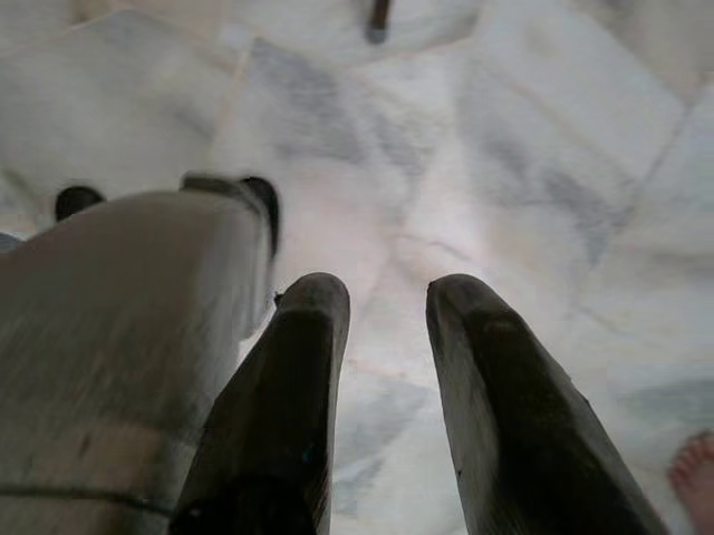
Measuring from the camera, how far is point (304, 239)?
613 millimetres

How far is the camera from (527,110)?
0.58 metres

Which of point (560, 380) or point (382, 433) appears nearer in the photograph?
point (560, 380)

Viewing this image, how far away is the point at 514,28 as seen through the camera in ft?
1.82

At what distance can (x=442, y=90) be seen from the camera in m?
0.57

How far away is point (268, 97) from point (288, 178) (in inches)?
4.04

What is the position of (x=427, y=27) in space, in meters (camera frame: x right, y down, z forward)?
(0.082, -0.286, 0.548)

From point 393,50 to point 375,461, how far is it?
0.58 metres

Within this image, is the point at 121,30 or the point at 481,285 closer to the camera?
the point at 481,285

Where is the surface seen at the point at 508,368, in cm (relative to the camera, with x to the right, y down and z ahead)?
(2.1, 1.5, 6.4)

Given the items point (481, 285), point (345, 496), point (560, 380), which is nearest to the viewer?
point (560, 380)

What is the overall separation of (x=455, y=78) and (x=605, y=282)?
36.7 centimetres

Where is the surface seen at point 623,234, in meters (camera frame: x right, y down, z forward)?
(0.374, -0.039, 0.643)

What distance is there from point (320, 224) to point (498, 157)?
0.25 meters

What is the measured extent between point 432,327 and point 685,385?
2.782ft

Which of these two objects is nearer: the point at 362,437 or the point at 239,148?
the point at 239,148

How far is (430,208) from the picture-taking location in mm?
612

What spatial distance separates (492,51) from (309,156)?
0.26 m

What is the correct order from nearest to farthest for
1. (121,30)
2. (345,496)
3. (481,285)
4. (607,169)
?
(481,285) < (121,30) < (607,169) < (345,496)

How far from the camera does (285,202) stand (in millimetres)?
599

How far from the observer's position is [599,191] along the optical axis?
622mm

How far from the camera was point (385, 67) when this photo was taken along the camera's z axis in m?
0.56

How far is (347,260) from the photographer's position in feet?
2.05
